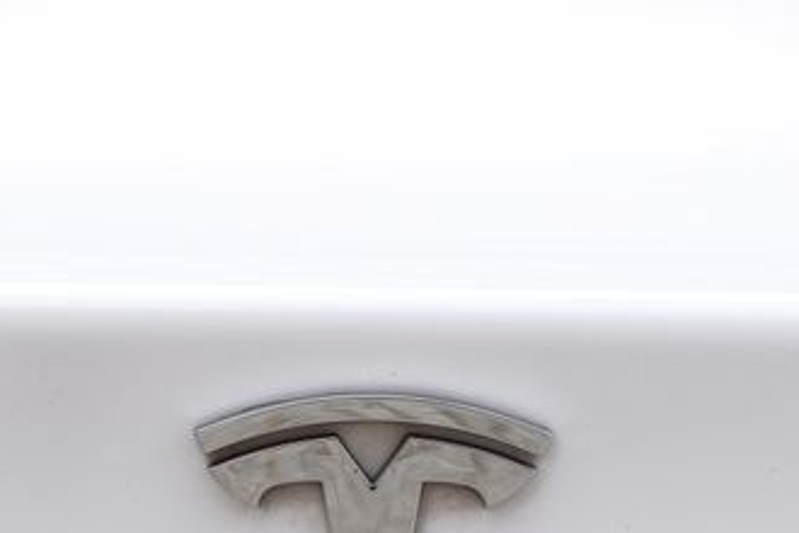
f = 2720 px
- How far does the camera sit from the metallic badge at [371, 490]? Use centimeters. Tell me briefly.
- The camera is 66.0 cm from the metallic badge at [371, 490].
